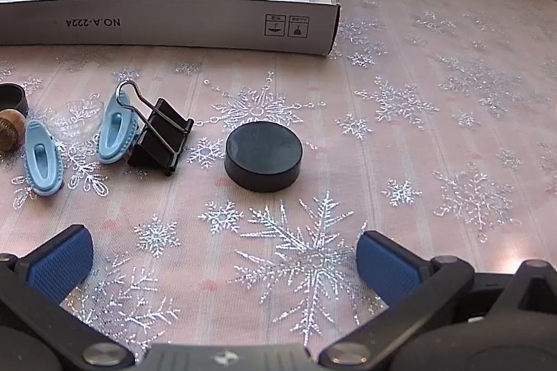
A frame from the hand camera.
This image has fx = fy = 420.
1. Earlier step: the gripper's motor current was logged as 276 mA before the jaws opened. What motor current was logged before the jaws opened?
The logged motor current was 276 mA.
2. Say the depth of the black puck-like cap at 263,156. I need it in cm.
17.6
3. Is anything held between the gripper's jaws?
No, they are open and empty.
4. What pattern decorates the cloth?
Silvery snowflakes
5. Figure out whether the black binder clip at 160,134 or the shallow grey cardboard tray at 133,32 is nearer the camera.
black binder clip
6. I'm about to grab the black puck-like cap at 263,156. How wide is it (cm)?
3.2
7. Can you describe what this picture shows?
A gripper with two open jaws is above a pale pink cloth covered in silvery snowflakes. A round black object, a black binder clip and two light blue clip-like pieces lie on the cloth, with small round dark and brown items at the left edge. A light-coloured box with printing on its side lies along the top.
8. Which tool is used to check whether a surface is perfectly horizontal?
A spirit level
